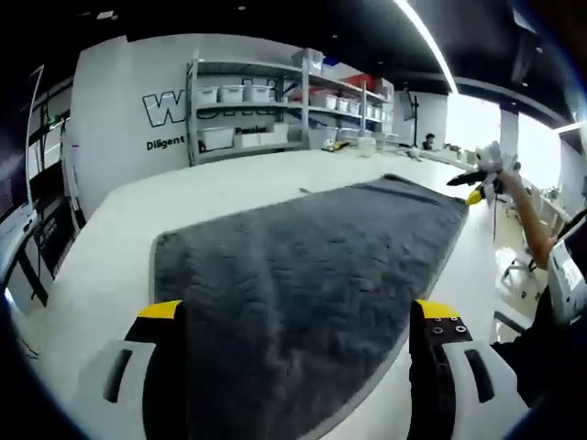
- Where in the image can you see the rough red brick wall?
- I can't answer that: there isn't a rough red brick wall in the photo.
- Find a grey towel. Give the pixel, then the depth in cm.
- column 302, row 266, 22 cm
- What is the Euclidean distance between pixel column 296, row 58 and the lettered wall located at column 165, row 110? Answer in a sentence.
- As the crow flies, pixel column 296, row 58 to the lettered wall located at column 165, row 110 is 210 cm.
